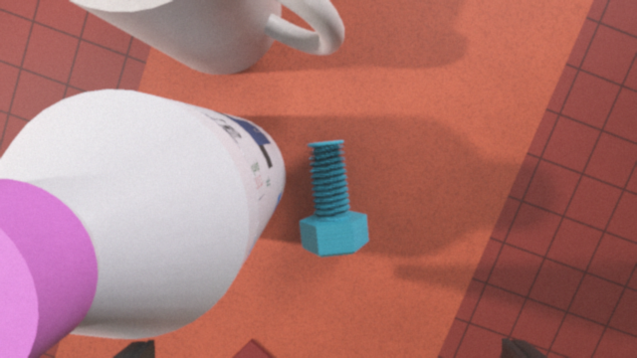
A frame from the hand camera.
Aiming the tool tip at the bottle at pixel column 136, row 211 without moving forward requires 3.7 centimetres to the left and 4.5 centimetres up.
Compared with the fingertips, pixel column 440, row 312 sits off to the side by 6.9 centimetres to the right.
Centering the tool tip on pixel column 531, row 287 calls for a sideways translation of 12.2 centimetres to the right.
